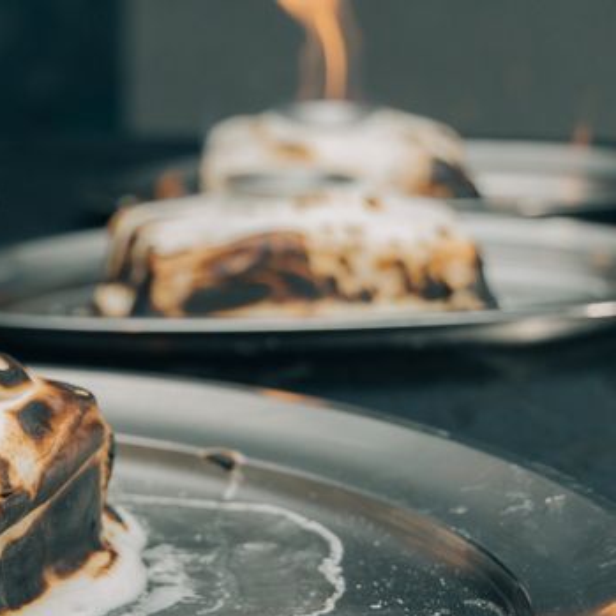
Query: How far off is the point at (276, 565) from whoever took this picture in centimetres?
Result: It's roughly 88.3 centimeters from the lens.
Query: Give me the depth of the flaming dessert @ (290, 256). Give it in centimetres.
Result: Roughly 118.7 centimeters from the viewpoint.
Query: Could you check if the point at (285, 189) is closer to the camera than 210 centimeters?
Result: Yes.
